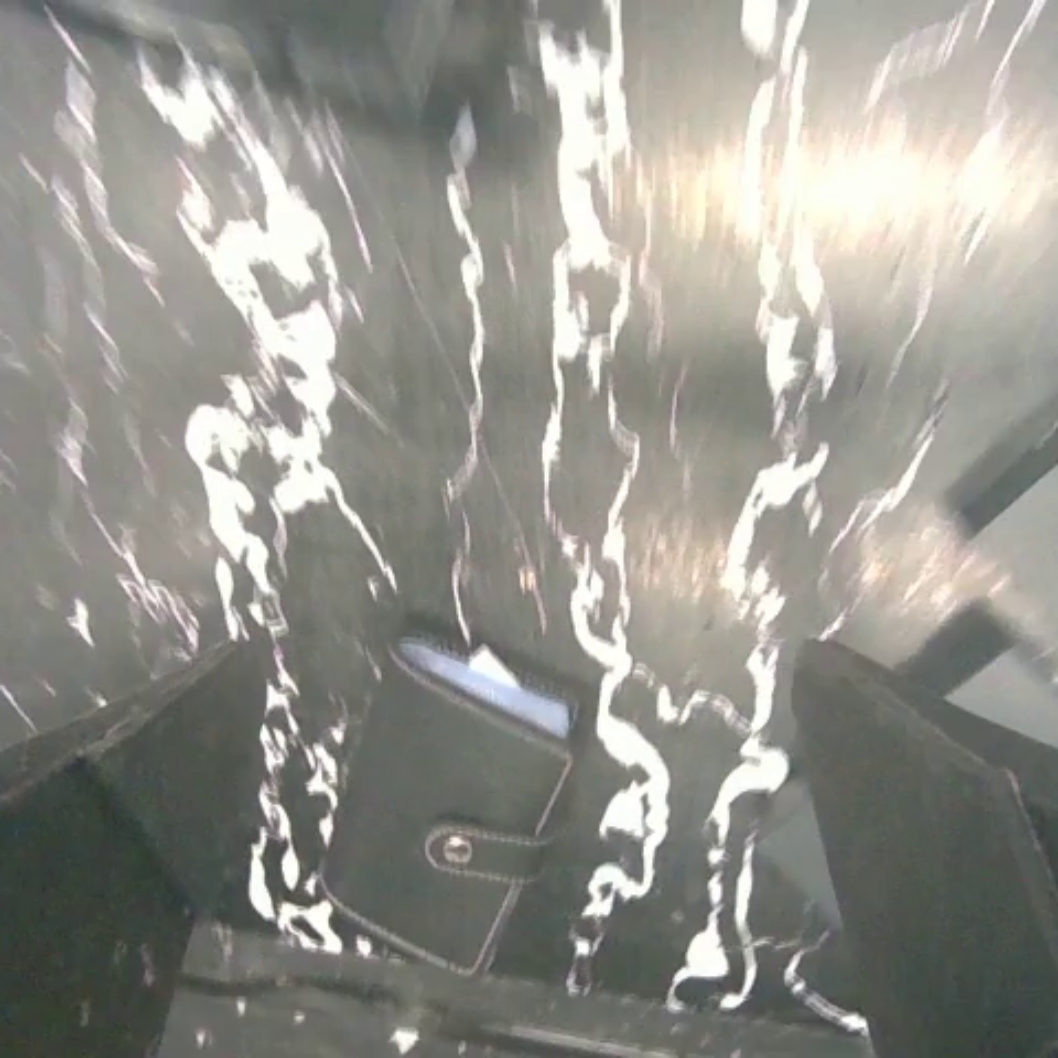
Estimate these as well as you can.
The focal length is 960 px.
Determine the physical width of the card holder at pixel (450, 810).

approx. 7.9 cm

